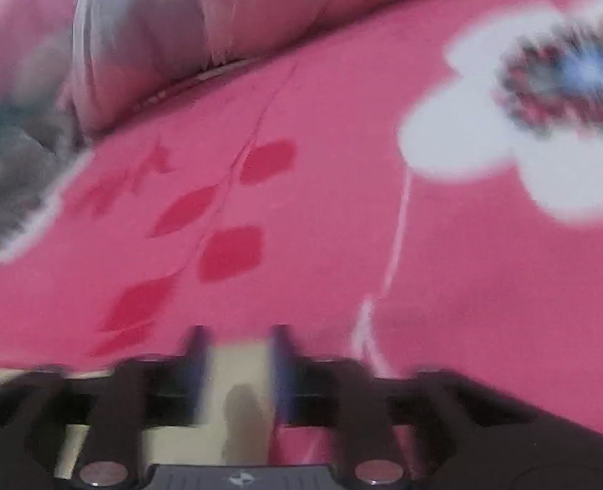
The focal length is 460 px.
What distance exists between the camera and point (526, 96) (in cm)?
25.2

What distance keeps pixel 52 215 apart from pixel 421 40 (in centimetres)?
40.3

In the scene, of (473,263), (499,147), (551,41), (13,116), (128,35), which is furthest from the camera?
(13,116)

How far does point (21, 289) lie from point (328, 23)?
38.9cm

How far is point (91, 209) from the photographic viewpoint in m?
0.416

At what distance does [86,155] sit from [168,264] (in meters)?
0.317

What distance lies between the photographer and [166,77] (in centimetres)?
49.9

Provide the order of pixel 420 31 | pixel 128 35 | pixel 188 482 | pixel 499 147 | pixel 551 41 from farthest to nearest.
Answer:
1. pixel 128 35
2. pixel 420 31
3. pixel 551 41
4. pixel 499 147
5. pixel 188 482

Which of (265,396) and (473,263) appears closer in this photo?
(265,396)

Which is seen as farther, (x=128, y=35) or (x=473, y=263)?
(x=128, y=35)

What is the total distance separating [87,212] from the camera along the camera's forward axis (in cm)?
41.4

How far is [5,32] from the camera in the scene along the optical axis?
18.09 inches

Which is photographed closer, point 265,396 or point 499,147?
point 265,396

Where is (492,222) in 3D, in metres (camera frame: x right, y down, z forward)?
(0.088, -0.010, 0.206)

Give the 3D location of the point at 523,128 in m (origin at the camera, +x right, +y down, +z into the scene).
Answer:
(0.125, -0.062, 0.237)

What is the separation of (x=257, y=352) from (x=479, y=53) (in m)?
0.253

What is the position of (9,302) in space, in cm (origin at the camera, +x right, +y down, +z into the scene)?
(-25.8, 5.4, 36.3)

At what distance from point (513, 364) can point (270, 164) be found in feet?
0.732

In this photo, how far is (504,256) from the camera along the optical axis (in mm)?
190

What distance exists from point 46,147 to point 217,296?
1.330 feet

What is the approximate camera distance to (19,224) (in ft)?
1.593

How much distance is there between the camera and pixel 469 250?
203 mm

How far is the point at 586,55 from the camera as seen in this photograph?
24.9 centimetres
